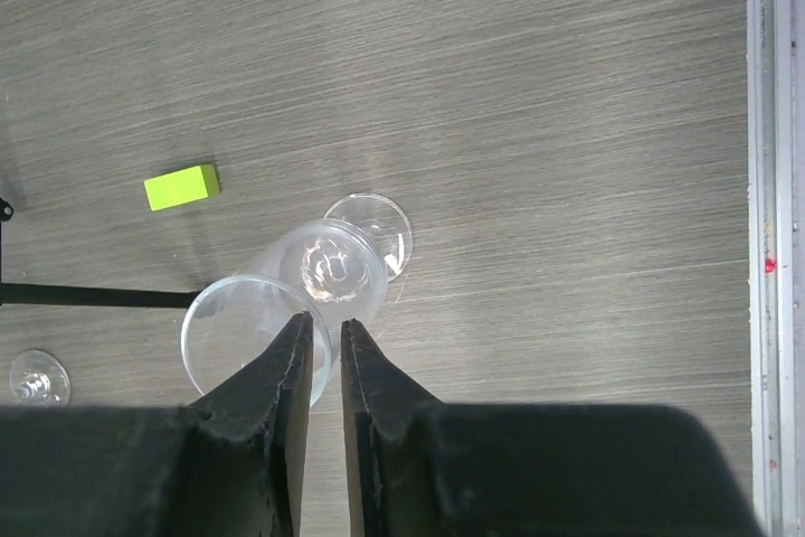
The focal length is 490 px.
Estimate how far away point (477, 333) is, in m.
0.372
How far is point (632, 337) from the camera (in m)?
0.351
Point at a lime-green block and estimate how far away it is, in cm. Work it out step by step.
Location: (187, 185)
Edge pixels: (148, 196), (217, 177)
Apparent span = sqrt((217 - 148)^2 + (196 - 177)^2) = 72 px
Real span: about 5.6 cm
Distance = focal length * real span / apparent span = 490 * 5.6 / 72 = 38.1 cm
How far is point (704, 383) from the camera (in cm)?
34.8
